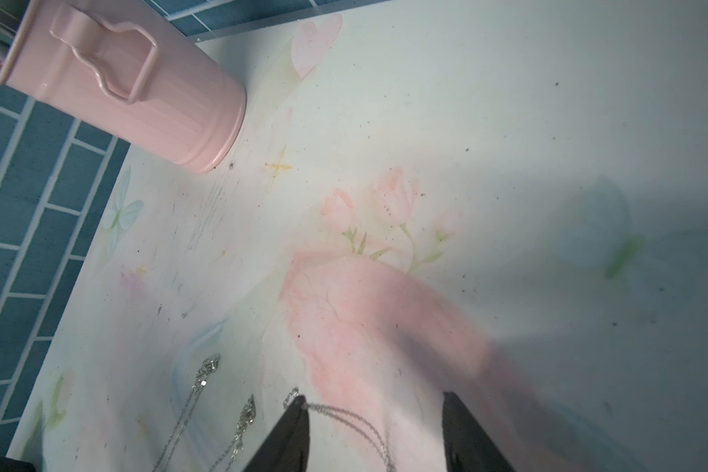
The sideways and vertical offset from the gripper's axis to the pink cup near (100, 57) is 160 millimeters to the left and 111 millimeters up.
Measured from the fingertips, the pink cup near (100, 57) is 232 millimeters away.
